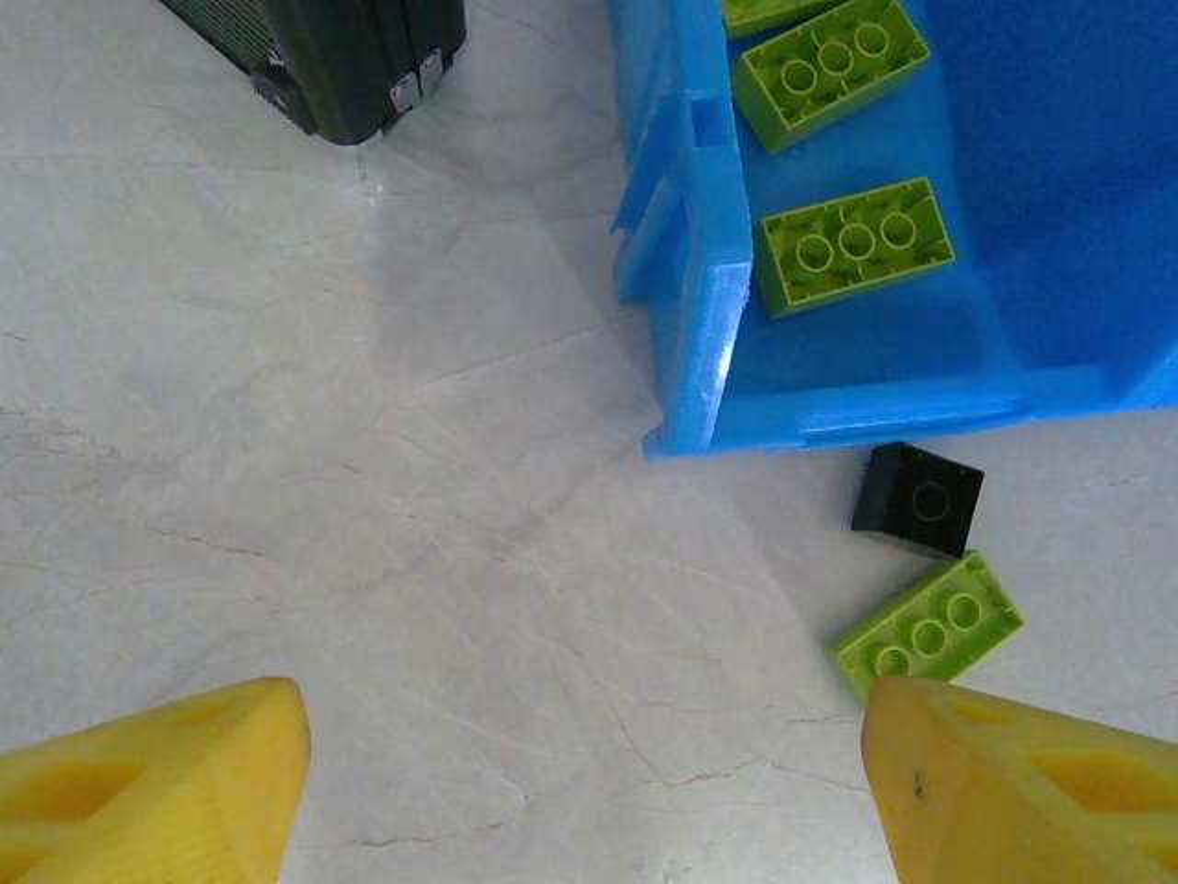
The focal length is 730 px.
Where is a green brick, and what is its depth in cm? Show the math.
Position in the image: (954, 616)
Opposite edges: (854, 687), (998, 585)
Span in pixels = sqrt((998 - 854)^2 + (687 - 585)^2) = 176 px
Actual span ≈ 6.4 cm
Distance from the camera = focal length * actual span / span in pixels = 730 * 6.4 / 176 = 26.5 cm
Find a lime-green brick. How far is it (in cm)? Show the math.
Position in the image: (823, 253)
Opposite edges: (836, 201), (862, 291)
Span in pixels = sqrt((862 - 836)^2 + (291 - 201)^2) = 94 px
Actual span ≈ 3.3 cm
Distance from the camera = focal length * actual span / span in pixels = 730 * 3.3 / 94 = 25.6 cm
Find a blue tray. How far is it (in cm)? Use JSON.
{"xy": [1037, 120], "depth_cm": 23.7}
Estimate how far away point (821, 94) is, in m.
0.26
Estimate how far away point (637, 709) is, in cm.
24.8
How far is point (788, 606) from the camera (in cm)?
25.7
